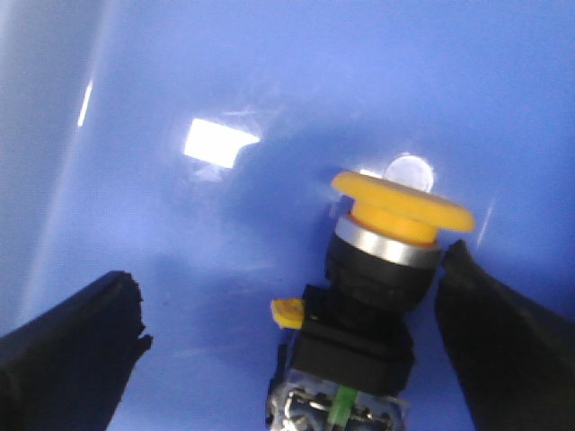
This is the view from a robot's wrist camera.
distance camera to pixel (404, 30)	0.137 m
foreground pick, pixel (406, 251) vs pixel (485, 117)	pixel (406, 251)
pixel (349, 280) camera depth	0.120 m
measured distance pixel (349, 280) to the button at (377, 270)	0.008 m
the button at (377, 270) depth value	0.116 m
